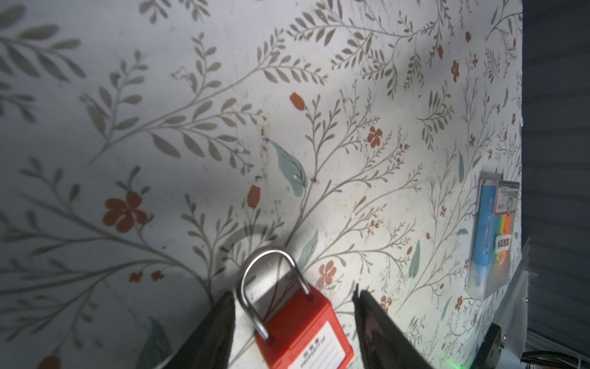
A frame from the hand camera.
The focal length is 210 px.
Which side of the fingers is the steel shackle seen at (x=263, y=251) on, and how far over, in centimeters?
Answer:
1.5 cm to the left
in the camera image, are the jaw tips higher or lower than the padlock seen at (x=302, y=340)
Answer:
higher
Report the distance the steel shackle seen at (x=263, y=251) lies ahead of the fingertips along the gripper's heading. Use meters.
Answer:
0.017 m
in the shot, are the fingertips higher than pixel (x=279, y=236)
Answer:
no
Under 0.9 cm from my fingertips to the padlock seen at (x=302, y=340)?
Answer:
no
